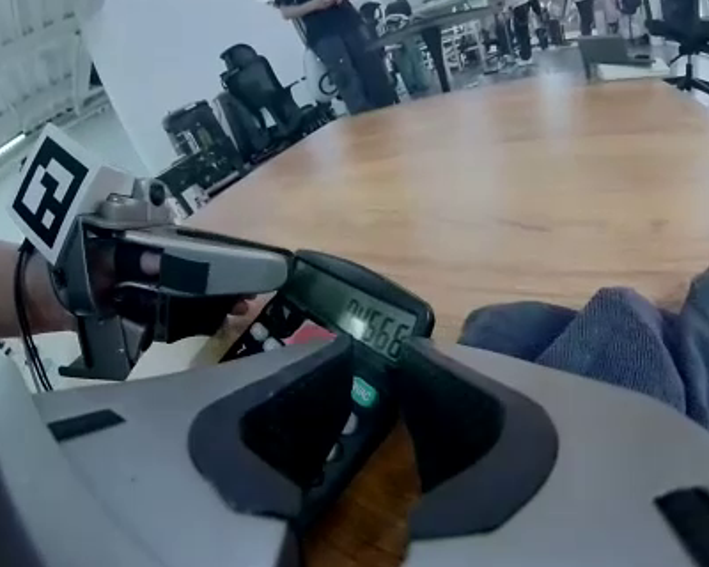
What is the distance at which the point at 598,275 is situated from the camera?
0.128 metres

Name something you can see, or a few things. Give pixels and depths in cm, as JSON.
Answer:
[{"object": "calculator", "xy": [373, 319], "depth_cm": 13.4}]

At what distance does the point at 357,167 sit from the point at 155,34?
3.854 metres

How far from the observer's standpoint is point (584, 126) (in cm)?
23.3

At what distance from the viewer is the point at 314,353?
97mm

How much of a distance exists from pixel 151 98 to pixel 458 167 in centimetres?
352.9

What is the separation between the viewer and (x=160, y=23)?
1.883 metres

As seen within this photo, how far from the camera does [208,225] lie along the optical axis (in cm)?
49.6

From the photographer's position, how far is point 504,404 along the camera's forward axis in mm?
65

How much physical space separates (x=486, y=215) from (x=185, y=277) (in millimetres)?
225

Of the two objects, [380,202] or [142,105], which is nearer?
[380,202]

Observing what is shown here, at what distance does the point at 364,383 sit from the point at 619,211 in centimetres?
21.6

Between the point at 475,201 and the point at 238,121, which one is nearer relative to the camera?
the point at 475,201

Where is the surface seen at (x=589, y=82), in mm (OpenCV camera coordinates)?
(491, -385, 325)

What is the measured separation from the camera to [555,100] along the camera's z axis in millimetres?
323

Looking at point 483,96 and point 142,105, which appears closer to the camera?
point 483,96

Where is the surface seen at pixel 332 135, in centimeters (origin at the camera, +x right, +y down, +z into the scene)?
(-7.2, -42.6, 69.7)

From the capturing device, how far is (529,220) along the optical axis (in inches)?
7.15
